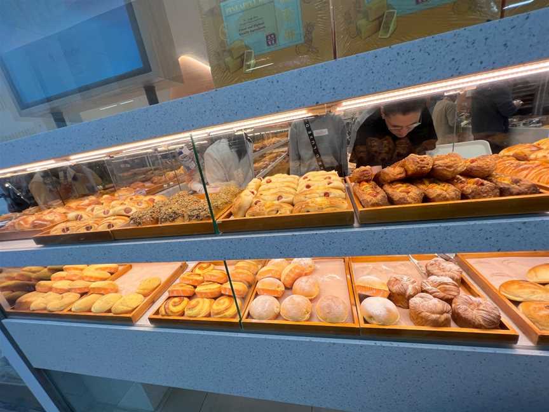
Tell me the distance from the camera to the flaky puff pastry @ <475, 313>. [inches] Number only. 22.5
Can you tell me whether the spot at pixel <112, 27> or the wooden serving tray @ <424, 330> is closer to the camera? wooden serving tray @ <424, 330>
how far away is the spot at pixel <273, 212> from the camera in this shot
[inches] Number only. 24.0
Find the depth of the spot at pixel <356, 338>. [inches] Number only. 24.8
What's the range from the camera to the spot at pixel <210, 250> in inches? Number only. 25.1
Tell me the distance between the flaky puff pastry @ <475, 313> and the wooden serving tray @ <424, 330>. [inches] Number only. 4.3
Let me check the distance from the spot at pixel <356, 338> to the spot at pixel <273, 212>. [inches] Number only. 13.7
